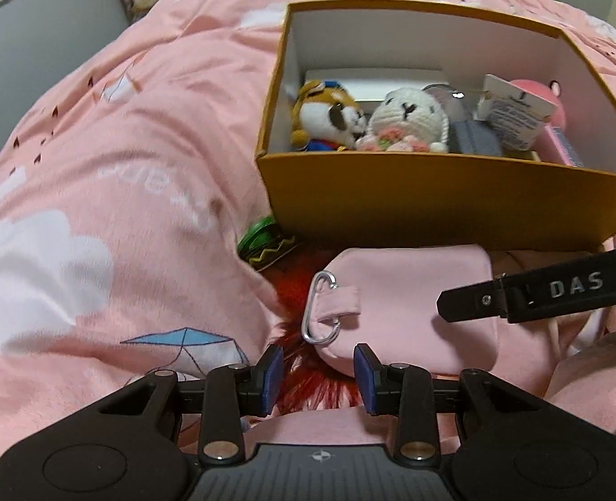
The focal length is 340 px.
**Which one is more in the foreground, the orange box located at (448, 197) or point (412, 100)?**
orange box located at (448, 197)

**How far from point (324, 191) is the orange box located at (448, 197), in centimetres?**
7.4

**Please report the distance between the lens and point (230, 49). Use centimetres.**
35.3

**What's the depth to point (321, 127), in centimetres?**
23.9

